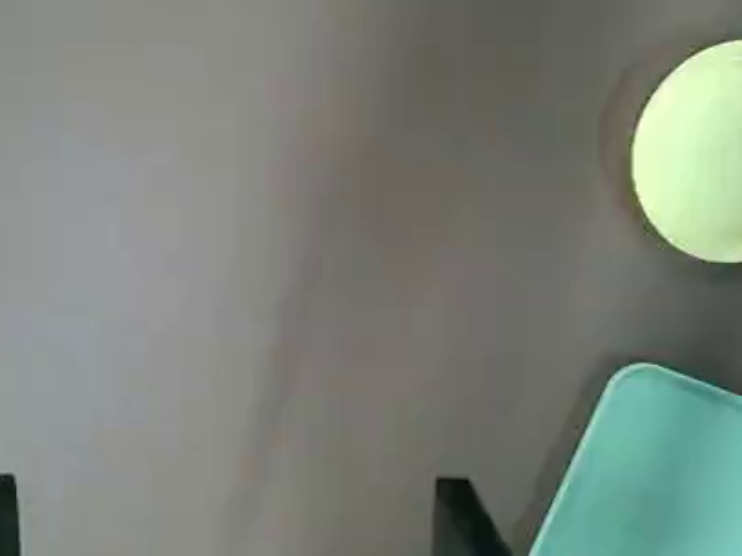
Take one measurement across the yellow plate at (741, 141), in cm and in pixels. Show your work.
Actual size ≈ 18.7 cm
Edges: (740, 41), (740, 261)
Size in pixels = 261 - 41 = 220 px
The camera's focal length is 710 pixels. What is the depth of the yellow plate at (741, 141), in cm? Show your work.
Depth = focal length * actual size / size in pixels = 710 * 18.7 / 220 = 60.4 cm
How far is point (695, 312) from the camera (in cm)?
62.8
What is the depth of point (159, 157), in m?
0.585
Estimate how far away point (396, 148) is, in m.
0.594
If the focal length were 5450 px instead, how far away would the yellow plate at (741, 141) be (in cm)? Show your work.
Depth = focal length * actual size / size in pixels = 5450 * 18.7 / 220 = 463.2 cm
